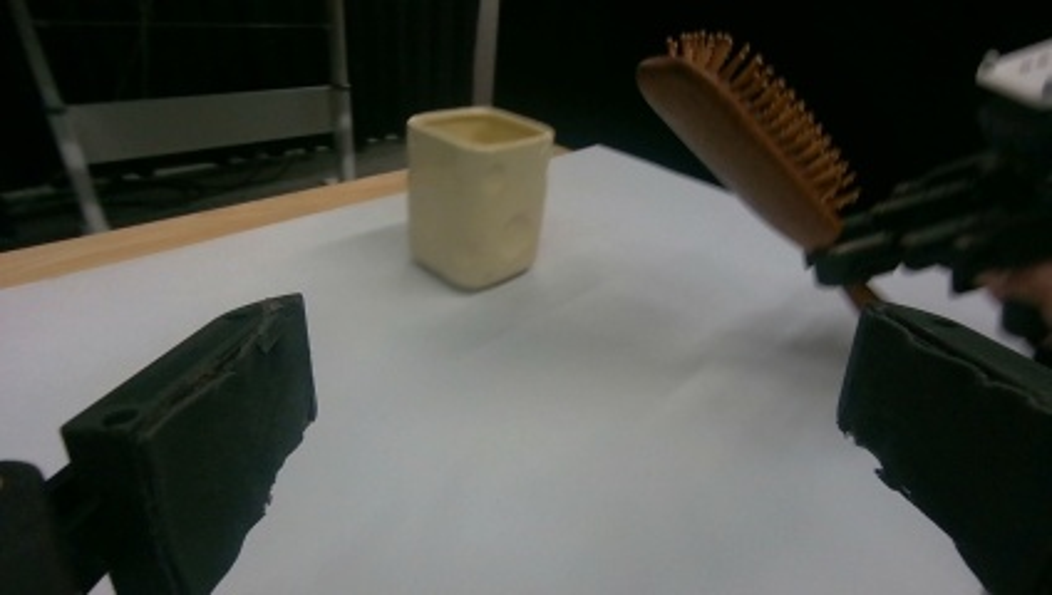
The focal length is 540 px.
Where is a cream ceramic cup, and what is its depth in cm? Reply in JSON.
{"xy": [480, 147], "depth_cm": 33.4}
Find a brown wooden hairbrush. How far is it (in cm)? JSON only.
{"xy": [733, 110], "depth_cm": 26.4}
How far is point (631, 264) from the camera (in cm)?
46.2
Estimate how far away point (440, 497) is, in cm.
24.8
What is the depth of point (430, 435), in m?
0.278
